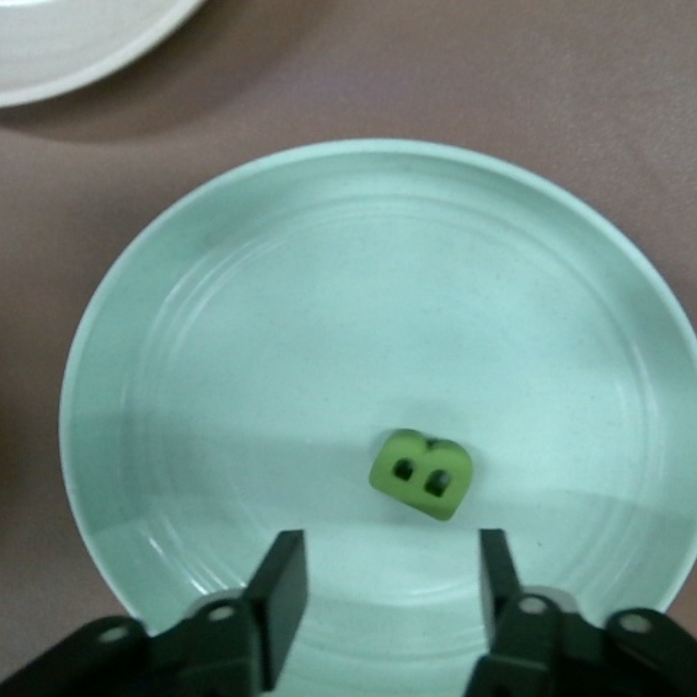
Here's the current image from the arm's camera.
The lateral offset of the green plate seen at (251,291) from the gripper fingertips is 44 millimeters left.
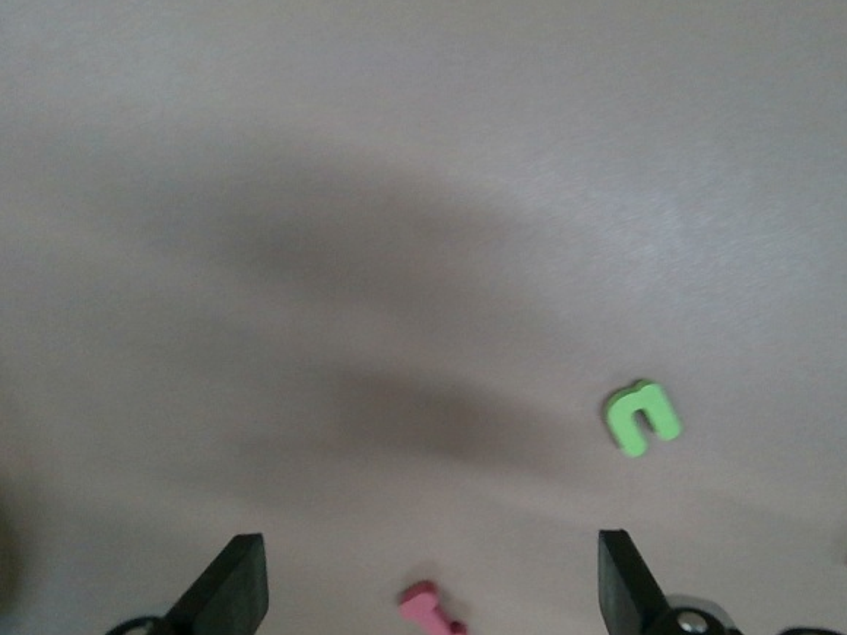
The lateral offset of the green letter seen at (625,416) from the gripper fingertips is 71 millimeters right.
